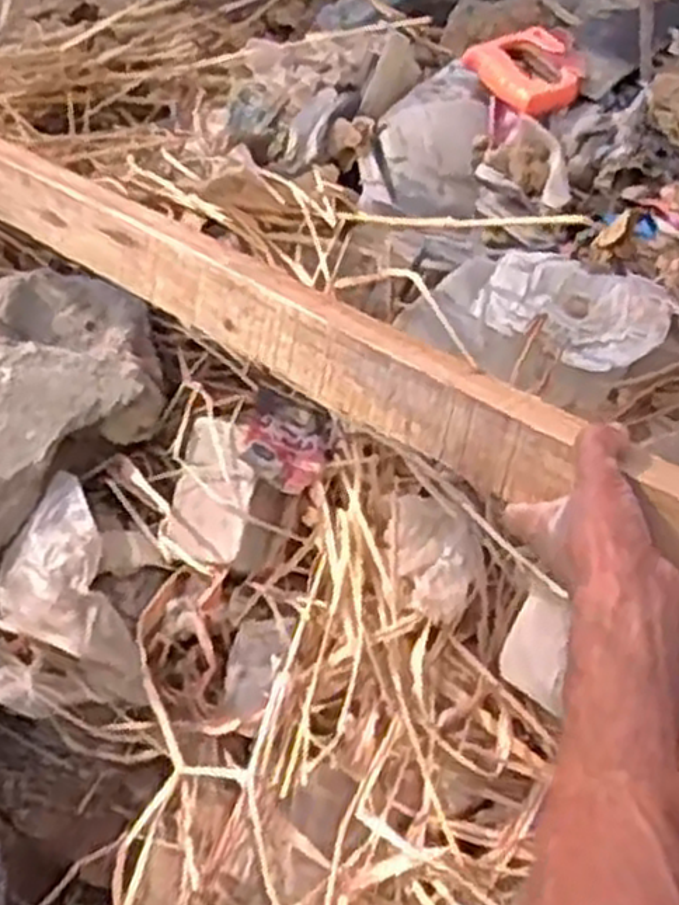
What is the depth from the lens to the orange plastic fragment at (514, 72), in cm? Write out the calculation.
Opposite edges: (484, 88), (577, 57)
Physical size parallel to the image plane ≈ 10.2 cm
Size in the image = √((577 - 484)² + (88 - 57)²) = 98 px
Focal length ≈ 1040 px
Distance from the camera = focal length · physical size / size in the image = 1040 · 10.2 / 98 = 108.2 cm
